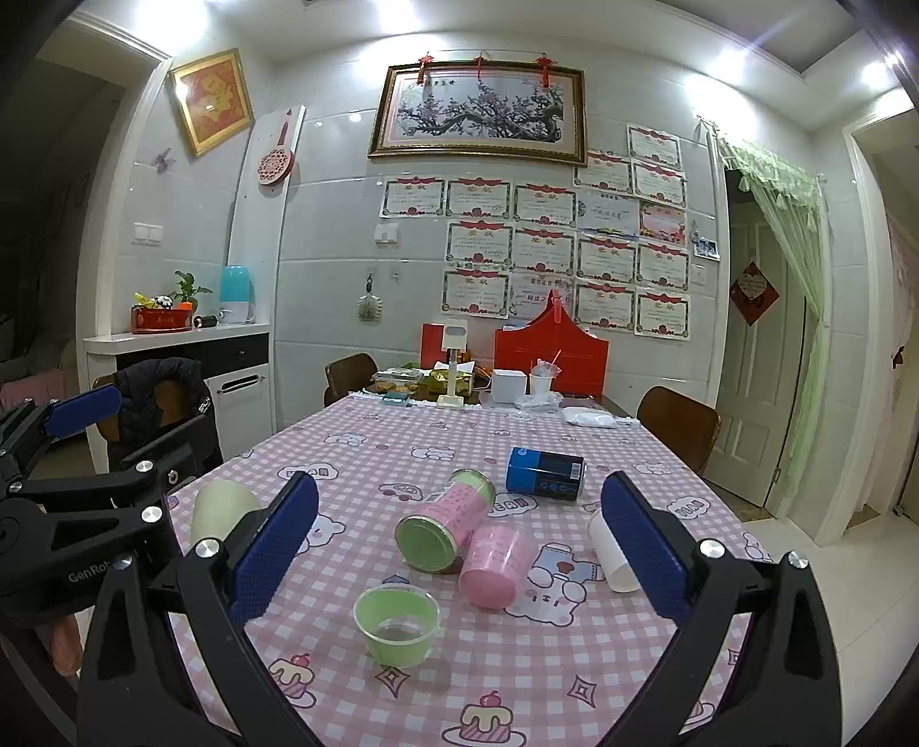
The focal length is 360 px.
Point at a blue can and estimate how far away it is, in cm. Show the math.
Position in the image: (546, 472)
Opposite edges: (541, 497), (548, 451)
Size in the image = sqrt((548 - 541)^2 + (497 - 451)^2) = 47 px
Actual size: about 6.7 cm
Depth = focal length * actual size / size in the image = 360 * 6.7 / 47 = 51.3 cm
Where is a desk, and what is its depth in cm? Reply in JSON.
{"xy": [401, 459], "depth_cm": 59.8}
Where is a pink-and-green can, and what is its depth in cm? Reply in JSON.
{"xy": [445, 528], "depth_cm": 31.1}
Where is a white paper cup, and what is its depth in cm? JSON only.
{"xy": [611, 561], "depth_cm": 29.2}
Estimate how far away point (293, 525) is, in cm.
9.1
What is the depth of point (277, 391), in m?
1.616
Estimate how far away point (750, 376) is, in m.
1.735
